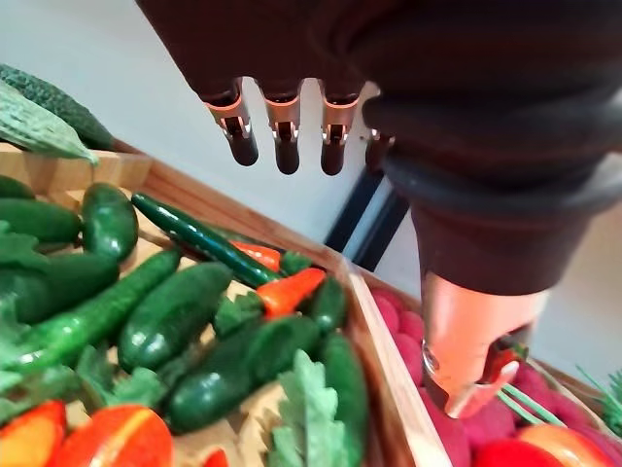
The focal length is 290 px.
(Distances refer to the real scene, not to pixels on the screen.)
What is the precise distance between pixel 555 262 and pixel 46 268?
0.210 metres

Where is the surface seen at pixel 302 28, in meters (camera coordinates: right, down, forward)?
(-0.004, -0.048, 0.066)

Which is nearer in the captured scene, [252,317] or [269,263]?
[252,317]

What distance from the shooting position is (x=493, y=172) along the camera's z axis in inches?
2.24

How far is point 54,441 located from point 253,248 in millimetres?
272

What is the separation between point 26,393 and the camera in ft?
0.348

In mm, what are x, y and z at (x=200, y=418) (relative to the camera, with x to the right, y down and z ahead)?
(-54, 81, 136)

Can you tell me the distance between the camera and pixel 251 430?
0.152 metres

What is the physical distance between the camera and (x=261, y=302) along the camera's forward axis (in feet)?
0.797

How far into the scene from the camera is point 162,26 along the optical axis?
0.073 m

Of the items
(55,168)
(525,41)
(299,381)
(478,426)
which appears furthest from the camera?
(55,168)

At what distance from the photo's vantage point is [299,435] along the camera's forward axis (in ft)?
0.444

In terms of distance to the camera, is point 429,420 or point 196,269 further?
point 196,269

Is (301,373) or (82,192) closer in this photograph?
(301,373)

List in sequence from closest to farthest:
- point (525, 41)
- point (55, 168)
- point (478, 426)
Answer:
point (525, 41) < point (478, 426) < point (55, 168)

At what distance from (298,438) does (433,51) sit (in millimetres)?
151

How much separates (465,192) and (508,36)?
2.8 centimetres

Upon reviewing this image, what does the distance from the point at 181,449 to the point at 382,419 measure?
101mm

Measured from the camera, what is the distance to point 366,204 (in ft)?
1.752

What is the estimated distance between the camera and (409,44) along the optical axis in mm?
50

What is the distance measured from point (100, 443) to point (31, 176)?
0.274 metres

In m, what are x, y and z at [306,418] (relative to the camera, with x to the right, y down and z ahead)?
(-0.006, 0.080, 0.134)

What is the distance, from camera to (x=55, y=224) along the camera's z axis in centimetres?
20.6
